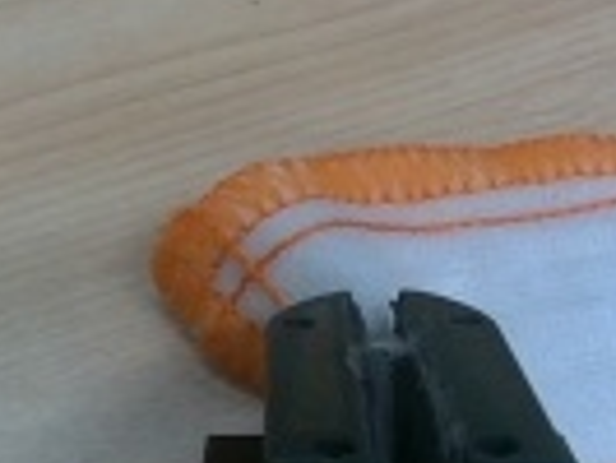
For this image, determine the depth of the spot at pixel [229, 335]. About 11.3 centimetres from the camera.
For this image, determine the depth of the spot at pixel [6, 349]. About 11.5 centimetres from the camera.
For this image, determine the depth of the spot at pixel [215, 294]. About 11.6 centimetres from the camera.
